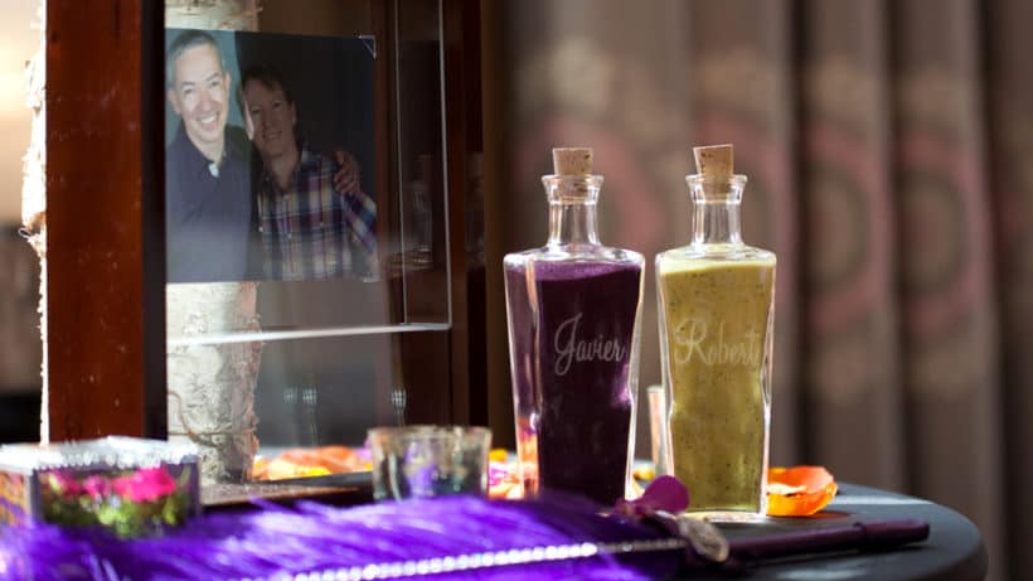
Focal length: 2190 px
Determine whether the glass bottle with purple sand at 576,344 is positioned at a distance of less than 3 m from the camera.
yep

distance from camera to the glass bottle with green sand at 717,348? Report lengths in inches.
54.0 in

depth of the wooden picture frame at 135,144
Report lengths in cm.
127.9 cm

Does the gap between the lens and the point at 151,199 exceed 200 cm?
nope

